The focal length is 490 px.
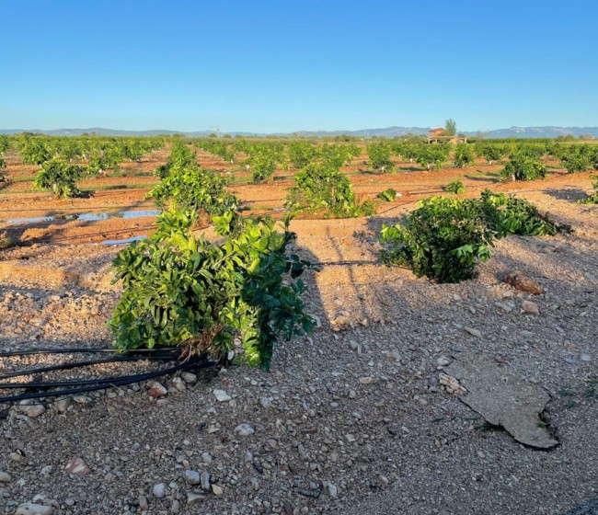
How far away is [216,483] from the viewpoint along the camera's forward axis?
325 cm

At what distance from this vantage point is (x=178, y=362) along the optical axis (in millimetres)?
4328

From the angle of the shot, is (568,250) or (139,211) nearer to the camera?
(568,250)

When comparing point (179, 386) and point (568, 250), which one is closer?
point (179, 386)

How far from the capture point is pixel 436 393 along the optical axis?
14.7ft

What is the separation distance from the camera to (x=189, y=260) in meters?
4.00

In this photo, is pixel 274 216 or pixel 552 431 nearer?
pixel 552 431

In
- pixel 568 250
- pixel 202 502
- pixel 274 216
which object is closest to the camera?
pixel 202 502

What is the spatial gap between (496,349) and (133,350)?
372cm

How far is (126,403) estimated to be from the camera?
3.87 m

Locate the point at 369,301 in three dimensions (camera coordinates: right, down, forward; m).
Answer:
(0.90, 0.56, 6.23)

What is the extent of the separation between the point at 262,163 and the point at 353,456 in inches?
806

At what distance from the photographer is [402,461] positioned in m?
3.64

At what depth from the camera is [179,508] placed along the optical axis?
9.98ft

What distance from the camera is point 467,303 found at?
6.36m

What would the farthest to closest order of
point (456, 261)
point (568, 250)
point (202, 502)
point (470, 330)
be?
point (568, 250) → point (456, 261) → point (470, 330) → point (202, 502)

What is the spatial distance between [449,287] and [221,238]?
16.9 ft

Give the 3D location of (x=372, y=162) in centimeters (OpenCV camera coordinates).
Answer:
(441, -574, 2942)

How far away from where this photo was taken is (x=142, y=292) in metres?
3.98

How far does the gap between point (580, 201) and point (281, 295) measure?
1320 cm

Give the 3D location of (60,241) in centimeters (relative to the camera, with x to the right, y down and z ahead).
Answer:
(-592, -40, 1211)

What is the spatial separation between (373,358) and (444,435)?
1185 millimetres

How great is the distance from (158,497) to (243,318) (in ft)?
4.49
